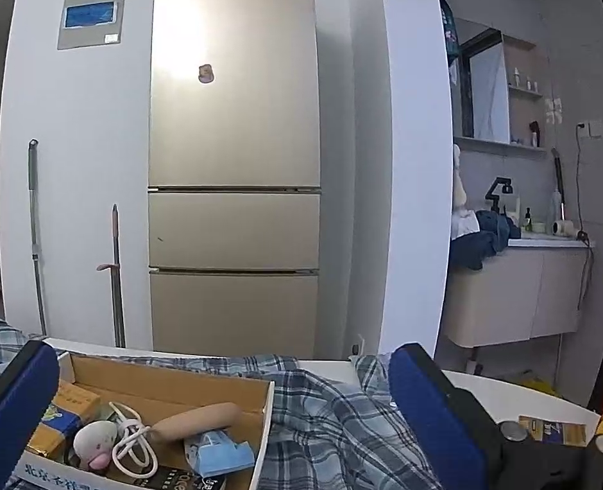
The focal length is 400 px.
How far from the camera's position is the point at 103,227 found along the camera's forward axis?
1.595m

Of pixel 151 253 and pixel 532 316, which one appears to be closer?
pixel 151 253

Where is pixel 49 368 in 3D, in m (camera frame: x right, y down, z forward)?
(-0.069, 0.036, 0.090)

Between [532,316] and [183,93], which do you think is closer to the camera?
[183,93]

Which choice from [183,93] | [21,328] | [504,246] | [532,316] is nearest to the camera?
[183,93]

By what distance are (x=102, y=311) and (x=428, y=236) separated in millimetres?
1432

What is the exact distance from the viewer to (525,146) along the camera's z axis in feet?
5.848

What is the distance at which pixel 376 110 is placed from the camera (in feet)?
4.696

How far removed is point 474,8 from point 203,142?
1.699 meters

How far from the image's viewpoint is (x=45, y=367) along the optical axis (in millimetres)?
88

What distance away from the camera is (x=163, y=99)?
1.088 meters

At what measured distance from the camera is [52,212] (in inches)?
61.06

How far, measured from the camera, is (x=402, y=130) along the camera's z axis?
50.51 inches

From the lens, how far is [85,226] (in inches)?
62.31

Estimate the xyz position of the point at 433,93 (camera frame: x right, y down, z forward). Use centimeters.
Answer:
(48.9, -52.1, 127.8)

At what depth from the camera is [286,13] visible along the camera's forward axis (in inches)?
43.57

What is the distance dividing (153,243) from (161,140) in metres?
0.316

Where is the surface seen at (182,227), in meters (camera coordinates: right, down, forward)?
(-0.358, -0.054, 1.152)

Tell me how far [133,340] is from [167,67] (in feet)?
4.009

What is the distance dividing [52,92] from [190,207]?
1.059 metres

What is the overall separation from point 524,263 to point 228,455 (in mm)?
1477

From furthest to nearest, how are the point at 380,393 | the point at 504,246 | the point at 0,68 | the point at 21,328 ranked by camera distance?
the point at 0,68
the point at 21,328
the point at 504,246
the point at 380,393

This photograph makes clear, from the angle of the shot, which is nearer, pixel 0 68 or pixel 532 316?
pixel 532 316
